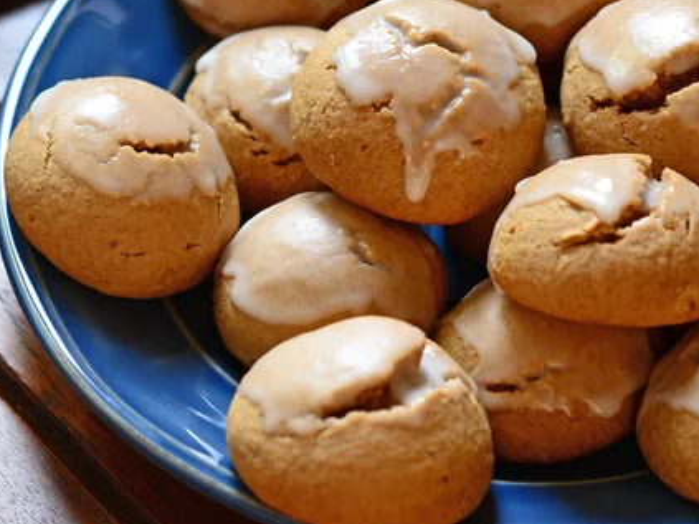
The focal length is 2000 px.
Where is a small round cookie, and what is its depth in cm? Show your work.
Location: (362, 432)
Endpoints: (233, 405), (491, 458)
Apparent size = √((491 - 233)² + (458 - 405)²) = 263 px
True size ≈ 5.0 cm
Distance = focal length · true size / apparent size = 2000 · 5.0 / 263 = 38.0 cm
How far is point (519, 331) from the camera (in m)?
0.405
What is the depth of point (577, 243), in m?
0.392
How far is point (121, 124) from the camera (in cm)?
42.3
